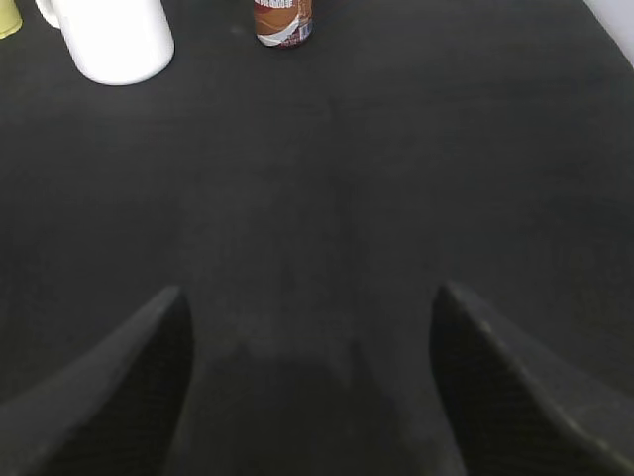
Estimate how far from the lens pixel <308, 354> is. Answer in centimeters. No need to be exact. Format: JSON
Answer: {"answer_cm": 25}
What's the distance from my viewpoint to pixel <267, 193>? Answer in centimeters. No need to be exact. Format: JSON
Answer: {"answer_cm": 32}
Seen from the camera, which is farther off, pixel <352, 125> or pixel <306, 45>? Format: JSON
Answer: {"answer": "pixel <306, 45>"}
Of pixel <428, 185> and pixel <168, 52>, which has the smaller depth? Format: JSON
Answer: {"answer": "pixel <428, 185>"}
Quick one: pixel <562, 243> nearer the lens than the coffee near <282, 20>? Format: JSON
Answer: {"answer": true}
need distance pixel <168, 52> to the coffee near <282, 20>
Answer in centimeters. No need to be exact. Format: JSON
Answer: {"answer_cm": 10}
